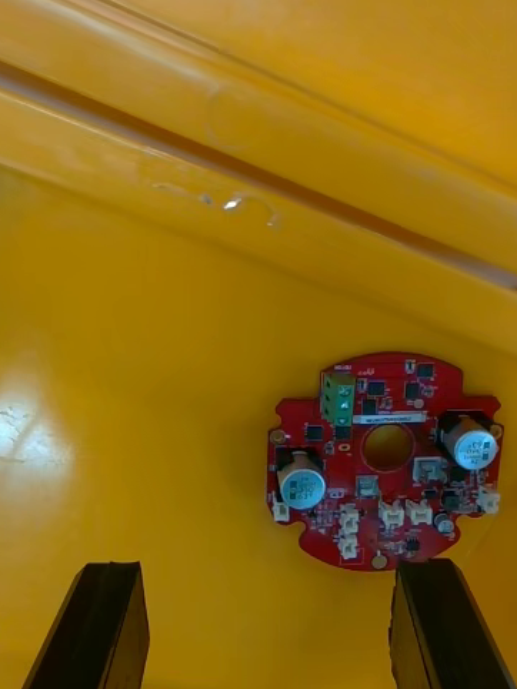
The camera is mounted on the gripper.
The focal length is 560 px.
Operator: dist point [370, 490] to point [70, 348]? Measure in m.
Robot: ~0.124 metres
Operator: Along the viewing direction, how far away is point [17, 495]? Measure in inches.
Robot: ~8.9 inches
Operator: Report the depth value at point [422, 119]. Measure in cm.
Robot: ~17.1 centimetres
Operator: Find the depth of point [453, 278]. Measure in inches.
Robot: ~5.0 inches
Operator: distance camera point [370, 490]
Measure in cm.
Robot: ~21.9 centimetres
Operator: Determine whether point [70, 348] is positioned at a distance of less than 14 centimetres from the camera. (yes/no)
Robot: No
